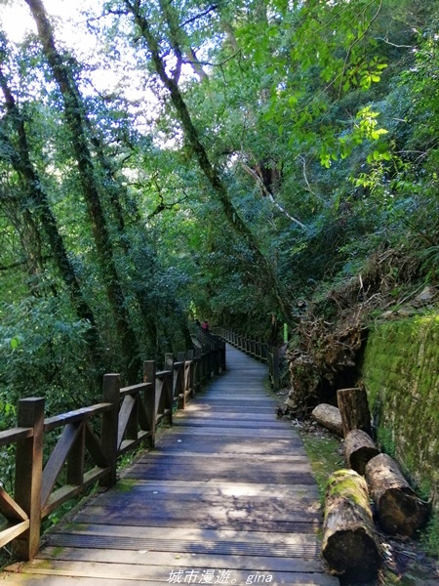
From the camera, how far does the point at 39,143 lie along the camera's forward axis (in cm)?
1003

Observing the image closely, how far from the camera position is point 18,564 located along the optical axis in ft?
9.53

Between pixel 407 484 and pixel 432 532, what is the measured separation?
1.25 feet

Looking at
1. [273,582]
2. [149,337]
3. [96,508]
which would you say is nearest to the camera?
[273,582]

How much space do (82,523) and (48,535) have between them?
31 cm

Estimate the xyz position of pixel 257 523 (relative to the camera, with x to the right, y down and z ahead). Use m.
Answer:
(0.32, 1.95, 3.60)

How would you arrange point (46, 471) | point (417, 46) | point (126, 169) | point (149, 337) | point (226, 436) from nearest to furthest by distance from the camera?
1. point (46, 471)
2. point (226, 436)
3. point (417, 46)
4. point (149, 337)
5. point (126, 169)

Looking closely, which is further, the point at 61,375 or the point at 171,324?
the point at 171,324

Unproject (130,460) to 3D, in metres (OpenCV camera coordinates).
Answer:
(-1.16, 2.17, 5.52)

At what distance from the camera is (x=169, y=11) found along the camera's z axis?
10188 mm

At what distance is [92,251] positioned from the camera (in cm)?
1109

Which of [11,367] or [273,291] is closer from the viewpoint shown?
[11,367]

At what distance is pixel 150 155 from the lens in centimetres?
1253

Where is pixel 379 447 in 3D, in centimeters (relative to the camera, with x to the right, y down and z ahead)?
(185, 179, 493)

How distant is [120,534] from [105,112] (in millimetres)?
9906

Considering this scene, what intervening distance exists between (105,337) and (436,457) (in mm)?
9282

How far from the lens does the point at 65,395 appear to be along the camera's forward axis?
28.5ft

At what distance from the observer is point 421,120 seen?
7.84m

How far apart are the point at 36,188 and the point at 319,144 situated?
6479 mm

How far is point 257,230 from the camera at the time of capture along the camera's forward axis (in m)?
14.7

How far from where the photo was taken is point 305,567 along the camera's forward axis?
2887mm

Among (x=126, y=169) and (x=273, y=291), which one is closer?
(x=273, y=291)

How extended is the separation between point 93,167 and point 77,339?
14.8 feet
